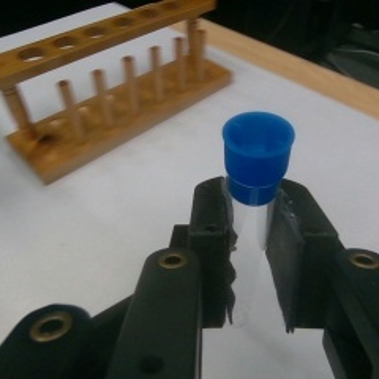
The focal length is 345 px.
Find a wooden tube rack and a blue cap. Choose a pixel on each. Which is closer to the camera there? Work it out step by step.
Wooden tube rack: at (106, 103), depth ≈ 29.9 cm
Blue cap: at (258, 155), depth ≈ 6.4 cm
Comparison: 6.4 < 29.9
Answer: blue cap
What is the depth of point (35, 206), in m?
0.28
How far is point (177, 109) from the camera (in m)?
0.36
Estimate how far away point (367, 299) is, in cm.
5.8
